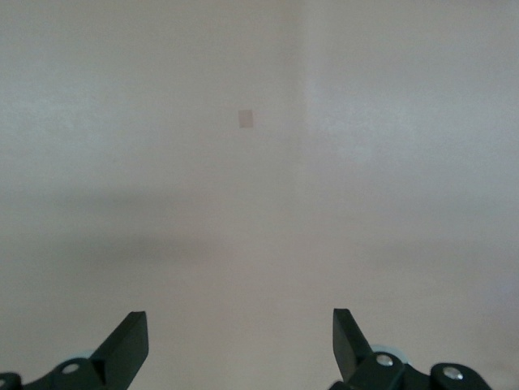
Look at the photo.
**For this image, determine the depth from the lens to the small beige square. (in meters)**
The estimated depth of the small beige square from the camera is 0.537 m.

